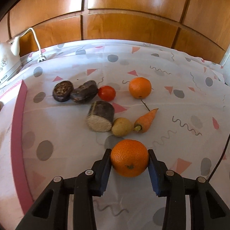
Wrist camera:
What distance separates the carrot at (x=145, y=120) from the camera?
0.15 m
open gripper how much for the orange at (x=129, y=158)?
0.04 m
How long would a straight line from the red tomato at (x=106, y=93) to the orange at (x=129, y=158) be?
0.11 m
